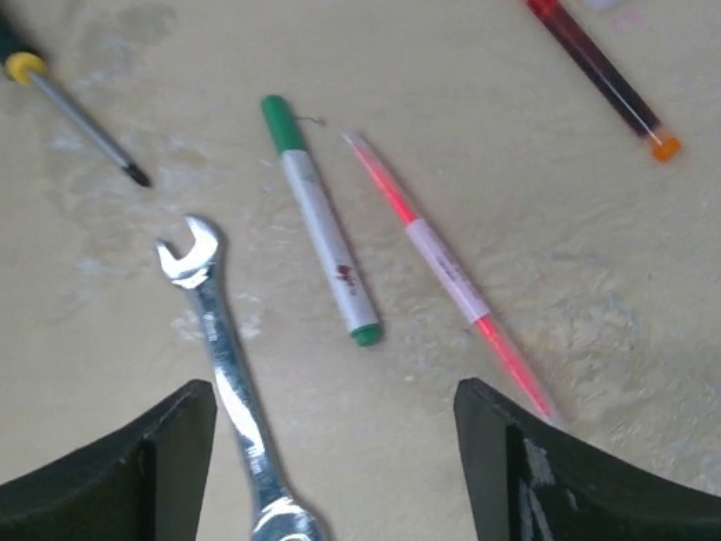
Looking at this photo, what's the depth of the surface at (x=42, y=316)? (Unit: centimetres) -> 31.0 cm
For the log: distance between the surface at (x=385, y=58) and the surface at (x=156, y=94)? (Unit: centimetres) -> 12.2 cm
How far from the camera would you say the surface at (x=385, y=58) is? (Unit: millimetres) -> 280 mm
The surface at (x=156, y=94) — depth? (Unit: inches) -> 12.3 in
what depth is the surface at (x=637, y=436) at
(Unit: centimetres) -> 22.5 cm
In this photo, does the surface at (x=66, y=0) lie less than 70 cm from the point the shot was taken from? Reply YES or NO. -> YES
